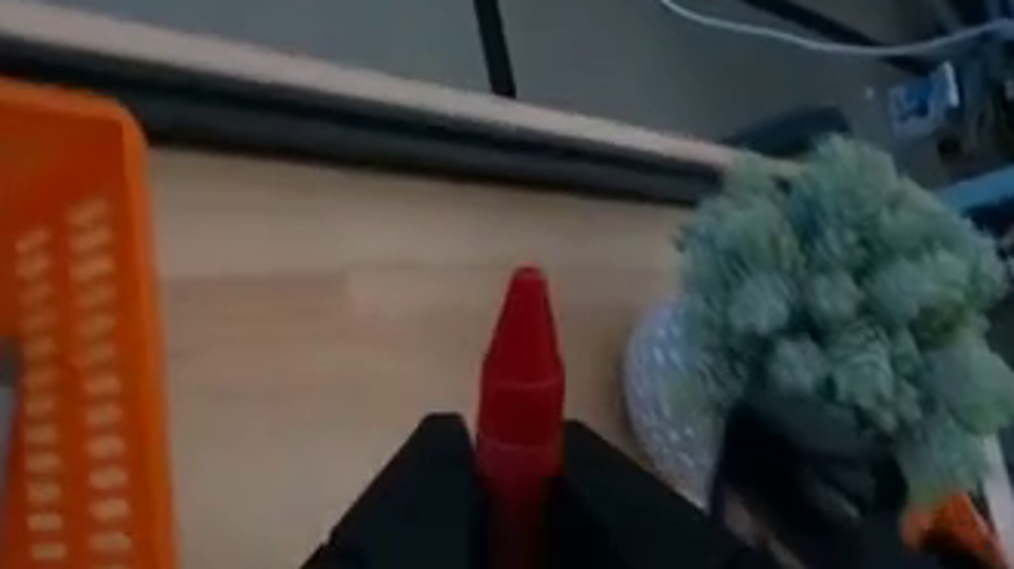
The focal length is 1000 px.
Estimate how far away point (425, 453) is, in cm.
9.4
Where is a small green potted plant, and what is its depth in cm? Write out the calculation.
Pixel: (818, 327)
Endpoints: (652, 312), (983, 327)
Apparent size = √((983 - 652)² + (327 - 312)²) = 331 px
Physical size ≈ 11.9 cm
Distance from the camera = focal length × physical size / apparent size = 1000 × 11.9 / 331 = 36.0 cm
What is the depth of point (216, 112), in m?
0.306
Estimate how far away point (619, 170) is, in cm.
45.6
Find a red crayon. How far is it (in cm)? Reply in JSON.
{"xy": [517, 441], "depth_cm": 8.9}
